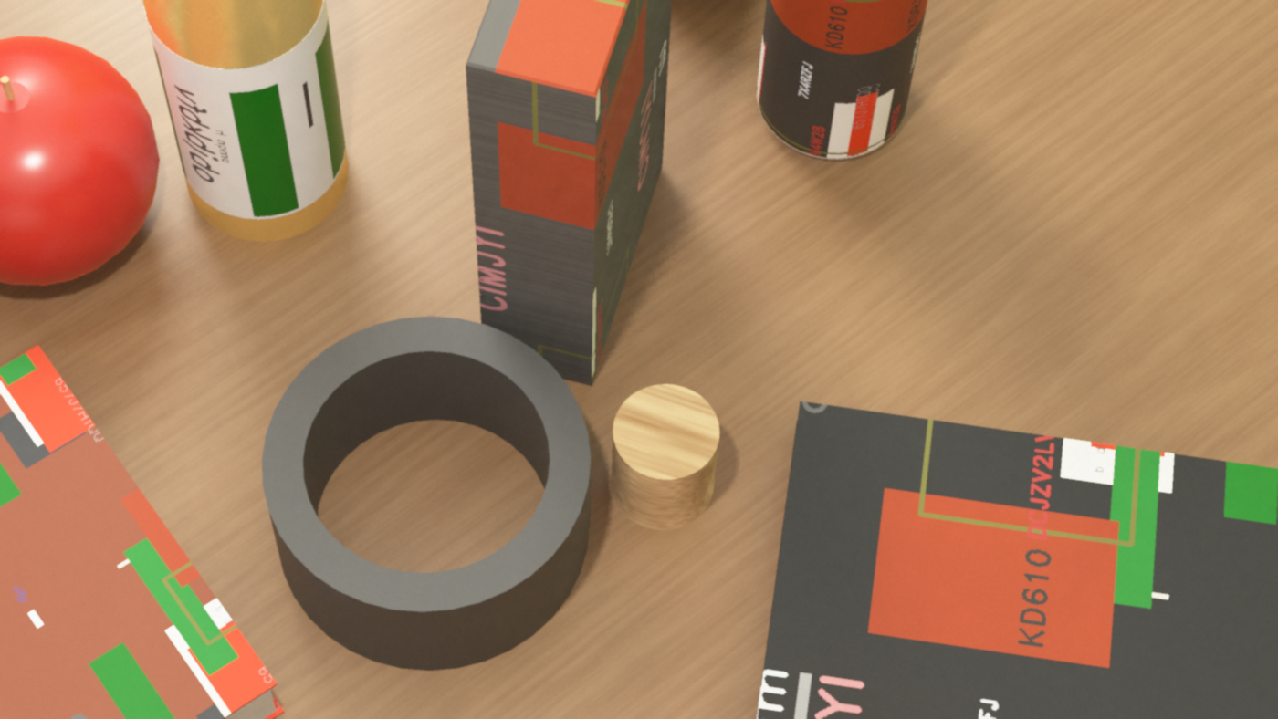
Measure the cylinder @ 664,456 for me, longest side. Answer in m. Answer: 0.049
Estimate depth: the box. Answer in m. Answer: 0.774
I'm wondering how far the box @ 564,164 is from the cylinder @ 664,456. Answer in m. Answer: 0.112
